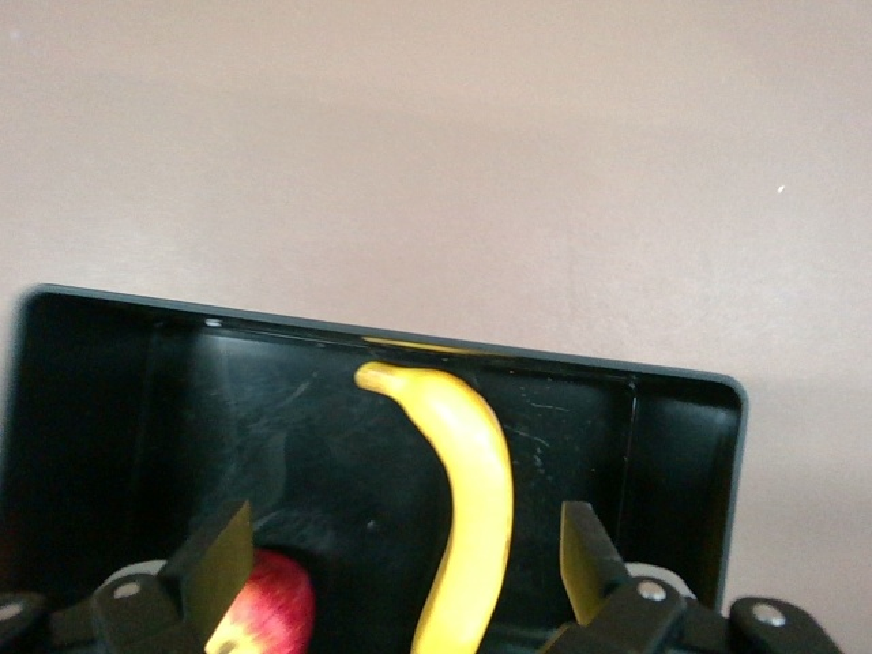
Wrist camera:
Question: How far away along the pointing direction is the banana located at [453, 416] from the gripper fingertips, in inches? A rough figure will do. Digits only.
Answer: 5

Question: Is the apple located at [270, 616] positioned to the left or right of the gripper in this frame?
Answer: left

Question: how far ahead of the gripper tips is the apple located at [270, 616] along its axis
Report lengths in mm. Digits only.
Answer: 90

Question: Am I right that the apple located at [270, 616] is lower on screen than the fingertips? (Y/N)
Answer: Y

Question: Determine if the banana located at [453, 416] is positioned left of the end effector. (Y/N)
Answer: N

